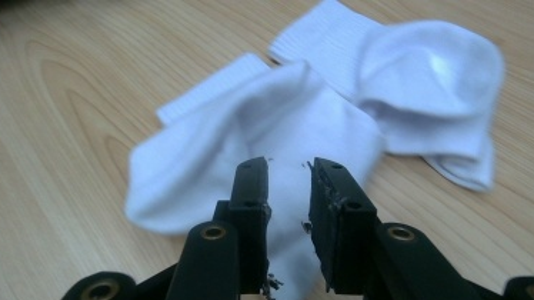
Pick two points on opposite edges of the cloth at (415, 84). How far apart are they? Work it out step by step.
Real size ≈ 13.3 cm
Edge pixels: (289, 27), (490, 119)
Apparent size = √((490 - 289)² + (119 - 27)²) = 221 px
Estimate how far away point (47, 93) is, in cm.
19.3
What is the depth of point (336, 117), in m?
0.15
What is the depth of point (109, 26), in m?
0.23
